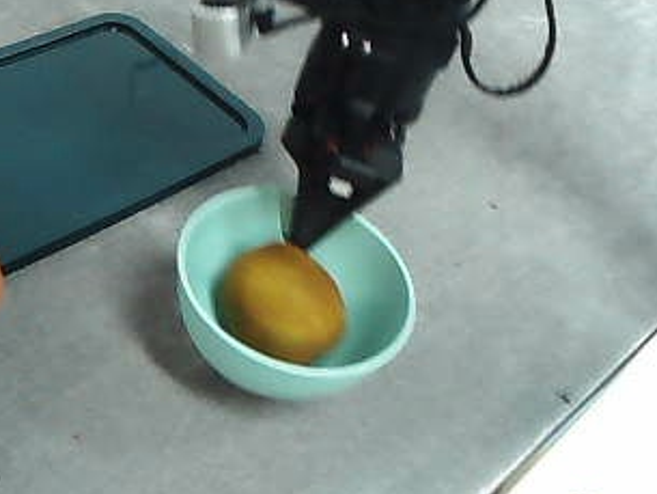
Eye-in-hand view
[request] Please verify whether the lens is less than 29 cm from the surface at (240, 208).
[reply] no
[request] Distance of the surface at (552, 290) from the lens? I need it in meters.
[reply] 0.638 m
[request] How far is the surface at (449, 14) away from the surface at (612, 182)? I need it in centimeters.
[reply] 33.9 cm
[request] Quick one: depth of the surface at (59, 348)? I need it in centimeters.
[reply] 48.6 cm
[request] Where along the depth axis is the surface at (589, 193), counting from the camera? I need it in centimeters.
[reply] 73.0 cm
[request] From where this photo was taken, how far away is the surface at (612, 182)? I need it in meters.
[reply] 0.748 m
